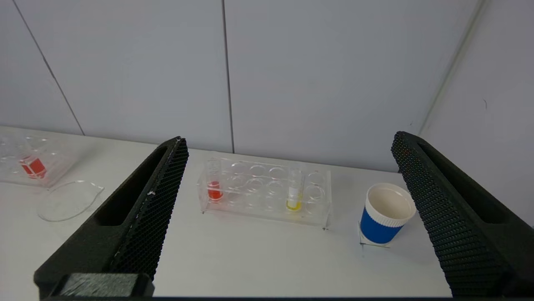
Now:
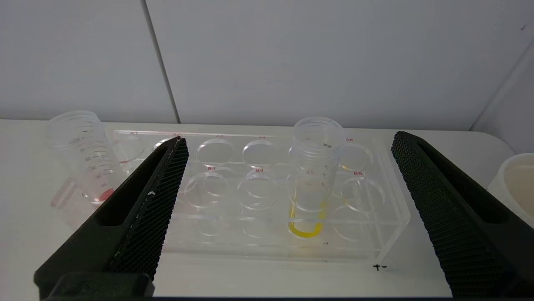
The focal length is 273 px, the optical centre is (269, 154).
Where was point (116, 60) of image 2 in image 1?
[209, 118]
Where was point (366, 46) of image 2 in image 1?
[335, 123]
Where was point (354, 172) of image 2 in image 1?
[315, 183]
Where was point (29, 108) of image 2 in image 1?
[156, 135]
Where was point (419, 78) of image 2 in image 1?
[364, 140]
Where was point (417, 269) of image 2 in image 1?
[342, 231]
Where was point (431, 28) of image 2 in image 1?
[367, 118]
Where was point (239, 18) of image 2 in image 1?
[273, 106]
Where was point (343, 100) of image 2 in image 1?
[324, 148]
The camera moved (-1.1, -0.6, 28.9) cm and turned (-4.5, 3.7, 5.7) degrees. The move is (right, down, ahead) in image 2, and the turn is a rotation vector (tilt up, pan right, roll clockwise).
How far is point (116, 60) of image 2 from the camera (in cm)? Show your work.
Match in image 1: (209, 118)
Lens distortion: small
Without the rotation = (209, 118) rotated by (4.5, -3.7, -5.7) degrees = (185, 102)
Disparity in x = 185 − 116 = 69 px
Pixels from centre = 185 − 269 = -84 px
Depth = (focal length × move right − pixels from centre × move ahead) ÷ disparity = (273 × (-1.1) − (-84) × 28.9) ÷ 69 = (-300.3 − (-2427.6)) ÷ 69 = 2127.3 ÷ 69 = 30.8 cm
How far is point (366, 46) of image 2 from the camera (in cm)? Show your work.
Match in image 1: (335, 123)
Lens distortion: small
Without the rotation = (335, 123) rotated by (4.5, -3.7, -5.7) degrees = (313, 96)
Disparity in x = 313 − 366 = -53 px
Pixels from centre = 313 − 269 = 44 px
Depth = (focal length × move right − pixels from centre × move ahead) ÷ disparity = (273 × (-1.1) − 44 × 28.9) ÷ (-53) = (-300.3 − 1271.6) ÷ (-53) = -1571.9 ÷ (-53) = 29.7 cm
